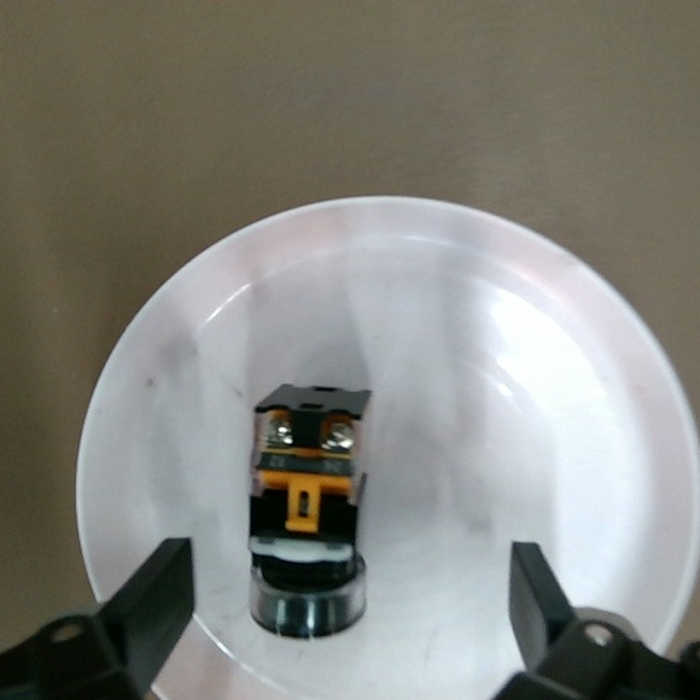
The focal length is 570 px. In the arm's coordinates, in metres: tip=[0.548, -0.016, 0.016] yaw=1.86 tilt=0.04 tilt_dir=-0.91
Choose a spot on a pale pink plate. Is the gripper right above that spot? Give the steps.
Pale pink plate: at (538, 365)
Where the gripper would land: (357, 557)
Offset right in the image ≈ 0.055 m
Offset up in the image ≈ 0.052 m
Image right, in the arm's axes = (cos(yaw), sin(yaw)) = (cos(1.86), sin(1.86)) = (-0.285, 0.958)
Image up, in the arm's axes = (-sin(yaw), cos(yaw)) = (-0.958, -0.285)
Move = offset right × image right + offset up × image up = 0.055 × (-0.285, 0.958) + 0.052 × (-0.958, -0.285) = (-0.065, 0.038) m
Goal = tip + move = (0.548, -0.016) + (-0.065, 0.038) = (0.483, 0.022) m
Distance to move = √((-0.065)² + 0.038²) = 0.075 m
Lined up (within 0.02 m)? 0.075 ≥ 0.02, so no
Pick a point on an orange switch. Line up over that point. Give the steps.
Orange switch: at (308, 489)
Where the gripper would land: (357, 557)
Offset right in the image ≈ -0.011 m
Offset up in the image ≈ 0.025 m
Image right, in the arm's axes = (cos(yaw), sin(yaw)) = (cos(1.86), sin(1.86)) = (-0.285, 0.958)
Image up, in the arm's axes = (-sin(yaw), cos(yaw)) = (-0.958, -0.285)
Move = offset right × image right + offset up × image up = -0.011 × (-0.285, 0.958) + 0.025 × (-0.958, -0.285) = (-0.021, -0.018) m
Goal = tip + move = (0.548, -0.016) + (-0.021, -0.018) = (0.527, -0.034) m
Distance to move = √((-0.021)² + (-0.018)²) = 0.028 m
Lined up to begin with (within 0.02 m)? 0.028 ≥ 0.02, so no
